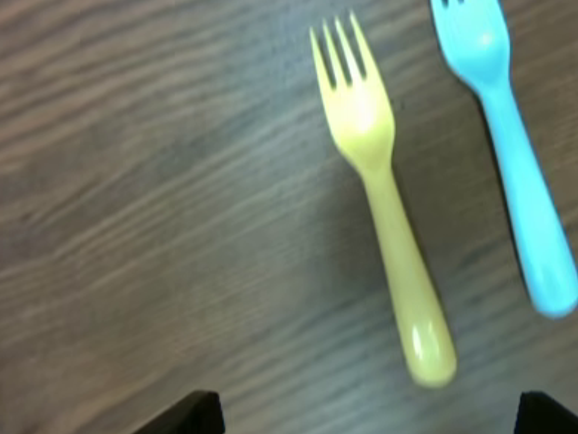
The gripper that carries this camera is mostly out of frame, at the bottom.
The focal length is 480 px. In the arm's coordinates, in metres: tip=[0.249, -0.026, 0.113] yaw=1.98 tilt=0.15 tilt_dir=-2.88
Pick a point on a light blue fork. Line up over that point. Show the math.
Light blue fork: at (469, 15)
Going straight down, the gripper lands at: (355, 247)
Offset right in the image ≈ 0.042 m
Offset up in the image ≈ 0.093 m
Image right, in the arm's axes = (cos(yaw), sin(yaw)) = (cos(1.98), sin(1.98)) = (-0.398, 0.917)
Image up, in the arm's axes = (-sin(yaw), cos(yaw)) = (-0.917, -0.398)
Move = offset right × image right + offset up × image up = 0.042 × (-0.398, 0.917) + 0.093 × (-0.917, -0.398) = (-0.102, 0.002) m
New position = tip + move = (0.249, -0.026) + (-0.102, 0.002) = (0.147, -0.024) m
Length of the move = √((-0.102)² + 0.002²) = 0.102 m
Already lined up (within 0.02 m)? 0.102 ≥ 0.02, so no
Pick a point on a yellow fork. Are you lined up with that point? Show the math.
Yellow fork: at (359, 114)
Going straight down, the gripper lands at: (355, 247)
Offset right in the image ≈ 0.001 m
Offset up in the image ≈ 0.056 m
Image right, in the arm's axes = (cos(yaw), sin(yaw)) = (cos(1.98), sin(1.98)) = (-0.398, 0.917)
Image up, in the arm's axes = (-sin(yaw), cos(yaw)) = (-0.917, -0.398)
Move = offset right × image right + offset up × image up = 0.001 × (-0.398, 0.917) + 0.056 × (-0.917, -0.398) = (-0.052, -0.021) m
New position = tip + move = (0.249, -0.026) + (-0.052, -0.021) = (0.197, -0.047) m
Length of the move = √((-0.052)² + (-0.021)²) = 0.056 m
Lined up (within 0.02 m)? 0.056 ≥ 0.02, so no
